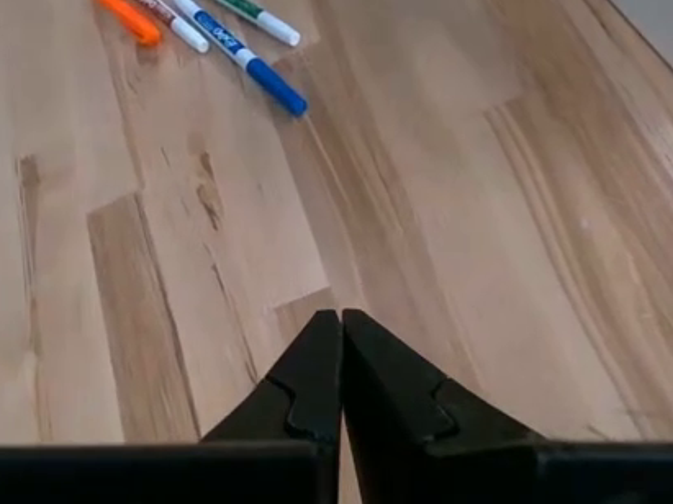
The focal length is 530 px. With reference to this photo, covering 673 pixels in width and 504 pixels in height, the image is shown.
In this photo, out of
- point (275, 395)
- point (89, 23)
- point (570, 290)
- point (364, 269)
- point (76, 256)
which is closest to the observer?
point (275, 395)

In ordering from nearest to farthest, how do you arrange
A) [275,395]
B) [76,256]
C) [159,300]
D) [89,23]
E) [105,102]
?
[275,395]
[159,300]
[76,256]
[105,102]
[89,23]

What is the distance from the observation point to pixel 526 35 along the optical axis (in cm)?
28.3

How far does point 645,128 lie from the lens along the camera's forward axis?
257 mm

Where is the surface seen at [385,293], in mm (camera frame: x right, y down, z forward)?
(23, 20, 263)

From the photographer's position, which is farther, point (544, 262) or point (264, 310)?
point (264, 310)

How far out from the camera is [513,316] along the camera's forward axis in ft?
0.811

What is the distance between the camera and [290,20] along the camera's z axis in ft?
1.055

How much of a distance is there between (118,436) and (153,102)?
0.662ft

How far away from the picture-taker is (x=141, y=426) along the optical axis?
0.894 feet

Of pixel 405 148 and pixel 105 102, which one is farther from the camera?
pixel 105 102

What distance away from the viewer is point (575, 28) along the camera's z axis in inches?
10.95

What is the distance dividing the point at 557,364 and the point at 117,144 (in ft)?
0.909

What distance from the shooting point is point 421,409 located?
6.6 centimetres

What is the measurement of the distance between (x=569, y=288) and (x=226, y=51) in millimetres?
231

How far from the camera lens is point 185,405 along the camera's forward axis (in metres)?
0.270

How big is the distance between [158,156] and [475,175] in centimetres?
18.6

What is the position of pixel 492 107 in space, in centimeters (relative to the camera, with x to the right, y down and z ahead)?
(7.9, -7.4, 27.7)

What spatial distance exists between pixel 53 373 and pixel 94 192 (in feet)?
0.367

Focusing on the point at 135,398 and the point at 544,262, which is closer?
the point at 544,262

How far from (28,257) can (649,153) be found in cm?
34.7

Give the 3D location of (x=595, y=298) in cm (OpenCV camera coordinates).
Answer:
(11.2, 2.0, 24.2)

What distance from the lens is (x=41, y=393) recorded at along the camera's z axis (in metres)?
0.291
